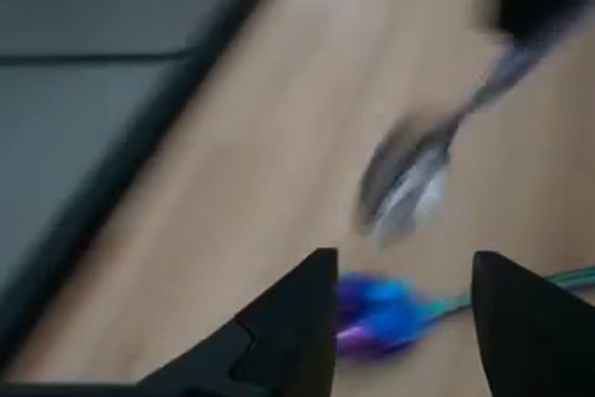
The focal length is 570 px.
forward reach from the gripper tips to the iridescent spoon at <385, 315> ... 0.104 m
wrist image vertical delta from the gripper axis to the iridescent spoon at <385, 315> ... down: 0.075 m
